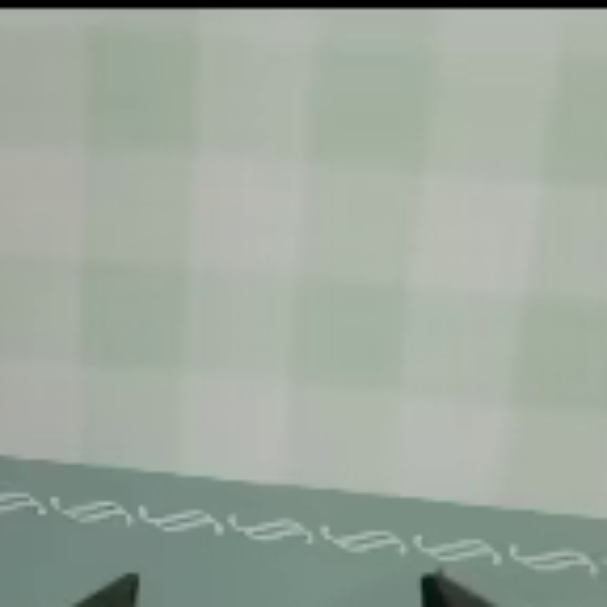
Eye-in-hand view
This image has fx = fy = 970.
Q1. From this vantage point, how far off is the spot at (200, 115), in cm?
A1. Looking through the camera, the spot at (200, 115) is about 34.5 cm away.

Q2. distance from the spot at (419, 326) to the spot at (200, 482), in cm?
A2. From the spot at (419, 326) to the spot at (200, 482) it is 10.2 cm.

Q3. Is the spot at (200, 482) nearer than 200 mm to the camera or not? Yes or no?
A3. No

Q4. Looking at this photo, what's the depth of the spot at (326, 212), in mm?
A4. Looking through the camera, the spot at (326, 212) is about 347 mm away.

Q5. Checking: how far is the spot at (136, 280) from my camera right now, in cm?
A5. The z-distance from the camera to the spot at (136, 280) is 35.6 cm.

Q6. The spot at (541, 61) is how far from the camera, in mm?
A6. In this image, the depth of the spot at (541, 61) is roughly 334 mm.

